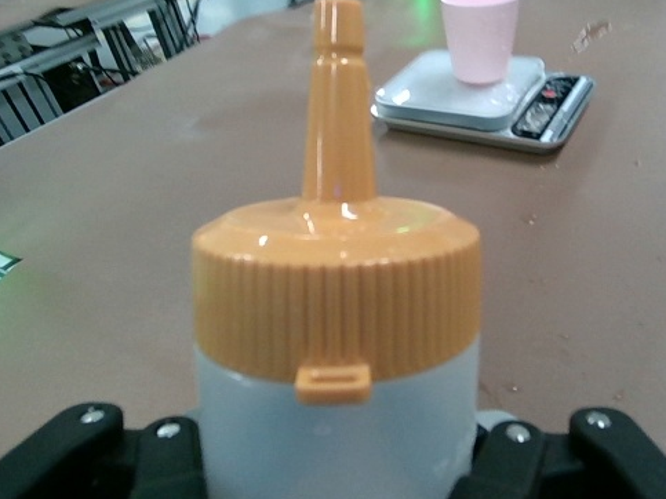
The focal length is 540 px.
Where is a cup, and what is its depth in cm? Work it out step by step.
Position in the image: (479, 11)
Endpoints: (446, 33), (515, 33)
Apparent size = 515 - 446 = 69 px
Real size ~ 6.6 cm
Distance = focal length * real size / apparent size = 540 * 6.6 / 69 = 51.7 cm
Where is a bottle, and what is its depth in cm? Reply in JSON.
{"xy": [338, 294], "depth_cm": 7.7}
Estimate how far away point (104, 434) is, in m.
0.10
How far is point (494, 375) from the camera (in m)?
0.31
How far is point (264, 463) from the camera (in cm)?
8.3
